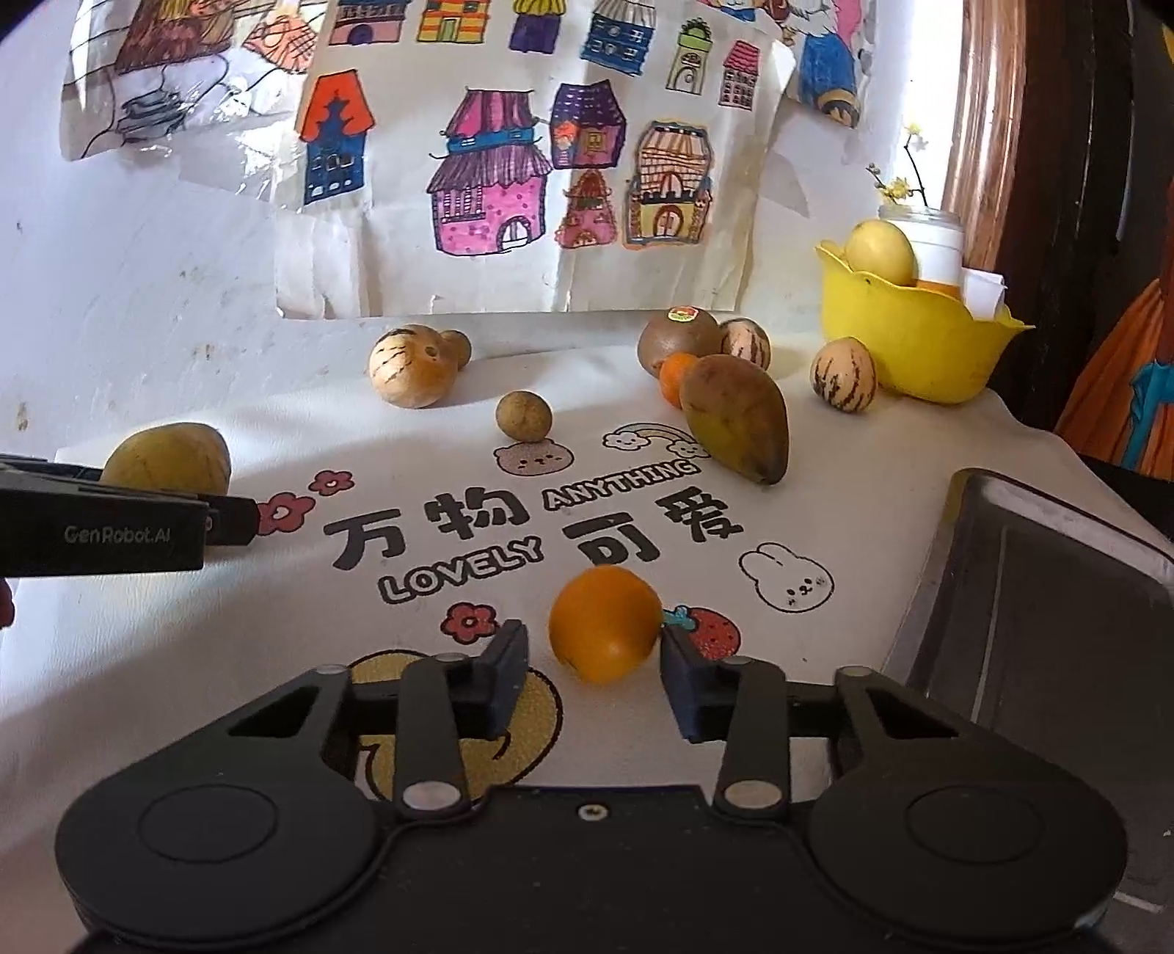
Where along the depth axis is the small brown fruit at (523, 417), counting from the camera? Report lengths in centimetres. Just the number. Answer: 26.9
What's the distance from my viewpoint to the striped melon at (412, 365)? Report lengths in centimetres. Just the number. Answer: 27.5
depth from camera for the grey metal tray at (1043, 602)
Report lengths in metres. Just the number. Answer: 0.204
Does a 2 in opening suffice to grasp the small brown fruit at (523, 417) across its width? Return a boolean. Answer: True
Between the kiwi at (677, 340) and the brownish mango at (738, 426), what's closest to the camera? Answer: brownish mango
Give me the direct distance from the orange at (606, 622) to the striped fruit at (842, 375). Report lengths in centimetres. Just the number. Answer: 30.3
